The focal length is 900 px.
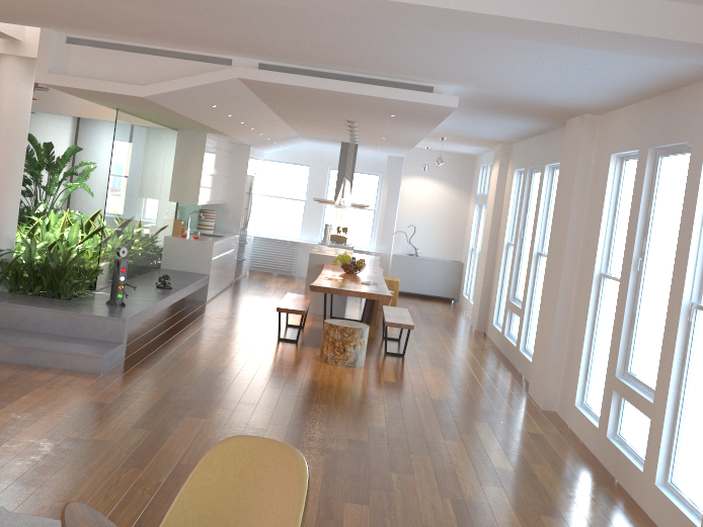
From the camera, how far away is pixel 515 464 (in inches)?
247

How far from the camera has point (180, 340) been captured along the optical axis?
30.3ft

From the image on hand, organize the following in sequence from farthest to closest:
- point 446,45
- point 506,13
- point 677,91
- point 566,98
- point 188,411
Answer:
point 566,98 > point 188,411 > point 677,91 > point 446,45 > point 506,13

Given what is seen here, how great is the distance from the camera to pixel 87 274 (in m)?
8.92

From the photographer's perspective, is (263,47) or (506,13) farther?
(263,47)

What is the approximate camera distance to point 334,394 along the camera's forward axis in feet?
25.2

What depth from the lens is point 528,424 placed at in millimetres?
7544

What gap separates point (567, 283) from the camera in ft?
26.5

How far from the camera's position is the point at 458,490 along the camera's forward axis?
18.2 ft

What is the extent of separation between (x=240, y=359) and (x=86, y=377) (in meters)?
1.82

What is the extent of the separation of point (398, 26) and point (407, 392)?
13.0ft

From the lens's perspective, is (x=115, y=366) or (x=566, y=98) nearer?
(x=566, y=98)

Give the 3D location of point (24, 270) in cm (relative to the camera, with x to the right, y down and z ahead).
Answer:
(-307, 6, 852)

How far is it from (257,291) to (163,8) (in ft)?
28.7

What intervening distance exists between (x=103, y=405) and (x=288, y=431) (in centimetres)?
132

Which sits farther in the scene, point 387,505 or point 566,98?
point 566,98

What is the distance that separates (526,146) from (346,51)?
566 centimetres

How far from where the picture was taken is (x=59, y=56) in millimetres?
7366

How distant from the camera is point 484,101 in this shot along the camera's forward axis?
8.07 metres

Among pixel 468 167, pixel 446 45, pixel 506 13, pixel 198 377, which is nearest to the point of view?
pixel 506 13

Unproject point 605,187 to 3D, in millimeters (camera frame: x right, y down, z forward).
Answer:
(2120, -635, 7440)

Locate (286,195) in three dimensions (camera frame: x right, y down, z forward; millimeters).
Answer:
(-1261, -1314, 17358)

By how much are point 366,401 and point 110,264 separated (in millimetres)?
3637
